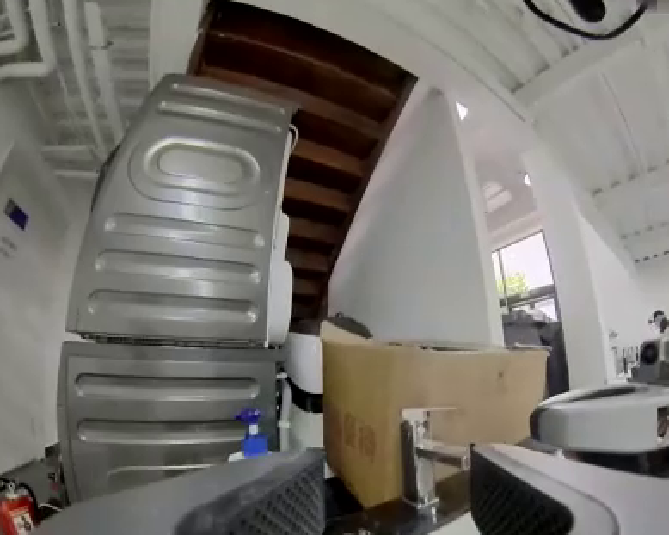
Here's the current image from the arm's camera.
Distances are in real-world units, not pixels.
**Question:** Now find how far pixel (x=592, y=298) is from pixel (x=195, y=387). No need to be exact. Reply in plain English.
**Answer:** approx 1867 millimeters

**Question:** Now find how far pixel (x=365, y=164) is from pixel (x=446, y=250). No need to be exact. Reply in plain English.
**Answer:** approx 1000 millimeters

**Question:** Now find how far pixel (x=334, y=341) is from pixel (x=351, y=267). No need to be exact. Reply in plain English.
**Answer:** approx 1417 millimeters

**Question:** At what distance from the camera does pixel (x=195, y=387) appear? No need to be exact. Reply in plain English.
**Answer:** Its depth is about 524 millimeters.

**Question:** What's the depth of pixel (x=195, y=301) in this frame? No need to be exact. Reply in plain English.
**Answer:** Pixel (x=195, y=301) sits about 592 millimeters away.

